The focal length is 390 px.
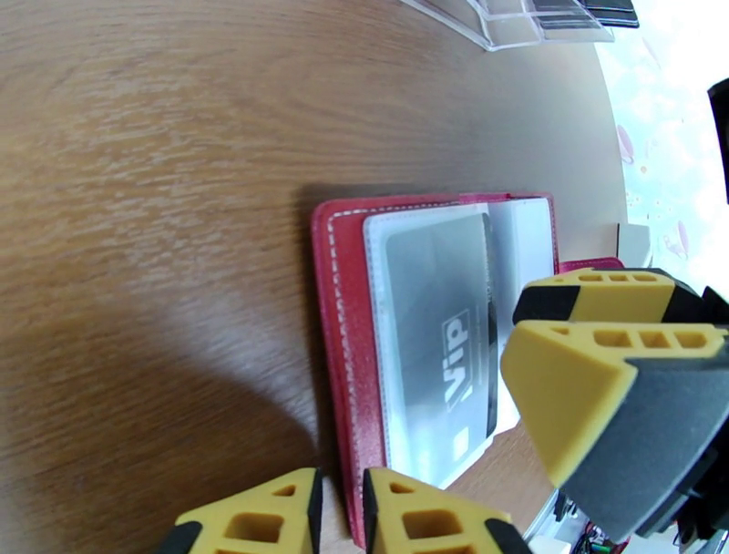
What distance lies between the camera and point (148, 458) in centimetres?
6.4

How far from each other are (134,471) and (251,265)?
0.165 ft

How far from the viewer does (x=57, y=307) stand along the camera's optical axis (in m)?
0.052

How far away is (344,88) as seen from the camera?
3.56 inches

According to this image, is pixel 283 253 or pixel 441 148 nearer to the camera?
pixel 283 253

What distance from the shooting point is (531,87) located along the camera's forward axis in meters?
0.176

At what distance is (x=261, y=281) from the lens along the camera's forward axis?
3.13 inches

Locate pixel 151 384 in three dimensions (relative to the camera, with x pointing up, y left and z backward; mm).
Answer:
(-19, 37, -65)

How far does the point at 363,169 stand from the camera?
96 mm

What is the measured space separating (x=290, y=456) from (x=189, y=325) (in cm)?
4.2

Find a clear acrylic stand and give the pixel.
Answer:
[510, 24]

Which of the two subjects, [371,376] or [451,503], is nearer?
[451,503]

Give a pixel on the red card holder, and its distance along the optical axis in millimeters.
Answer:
(342, 301), 85 millimeters

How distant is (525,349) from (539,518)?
0.272 meters

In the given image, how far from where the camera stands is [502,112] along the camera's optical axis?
14.9cm

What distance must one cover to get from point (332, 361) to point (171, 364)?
0.119 ft

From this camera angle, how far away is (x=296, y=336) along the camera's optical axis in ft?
0.283

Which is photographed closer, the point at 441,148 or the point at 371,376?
the point at 371,376

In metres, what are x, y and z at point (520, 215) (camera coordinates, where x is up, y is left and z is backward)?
(0.029, -0.070, -0.143)
